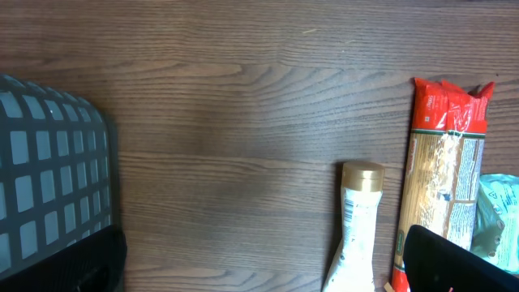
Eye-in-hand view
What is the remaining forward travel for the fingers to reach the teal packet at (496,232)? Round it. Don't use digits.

Seventeen centimetres.

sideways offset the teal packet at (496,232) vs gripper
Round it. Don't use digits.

Right twenty-nine centimetres.

